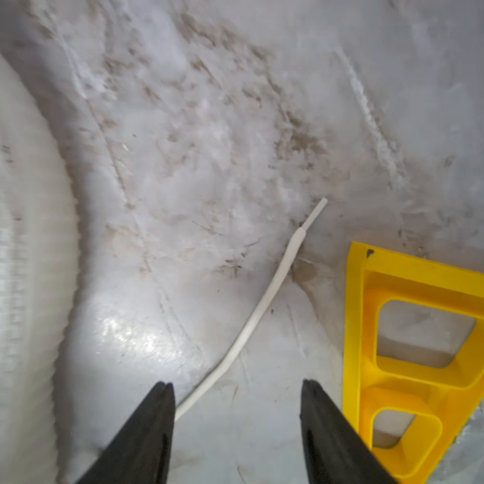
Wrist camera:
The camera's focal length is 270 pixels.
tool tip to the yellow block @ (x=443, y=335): 125 mm
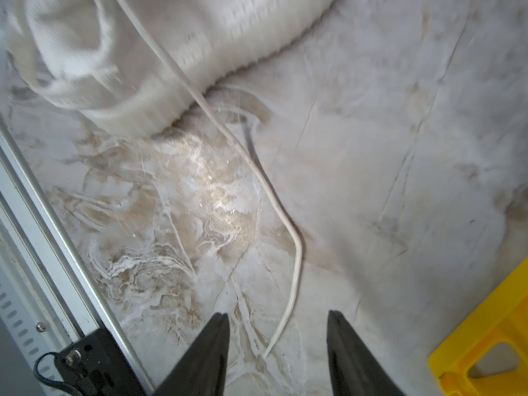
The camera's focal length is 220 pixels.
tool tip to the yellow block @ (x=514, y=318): 155 mm
